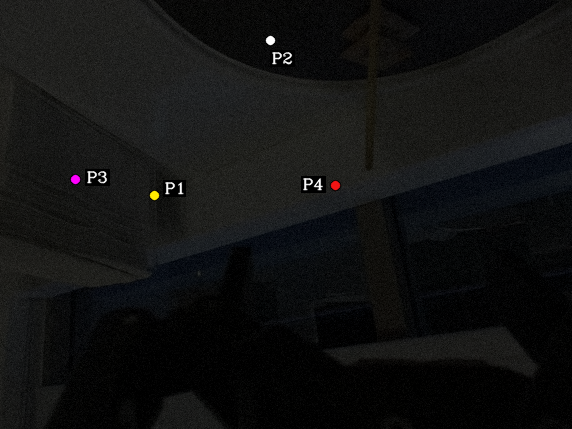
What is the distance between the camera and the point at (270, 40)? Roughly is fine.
Its depth is about 426 mm.
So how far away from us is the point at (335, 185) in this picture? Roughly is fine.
Approximately 616 mm.
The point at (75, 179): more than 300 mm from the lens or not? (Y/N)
Y
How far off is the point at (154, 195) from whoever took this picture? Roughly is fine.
The depth is 672 mm.
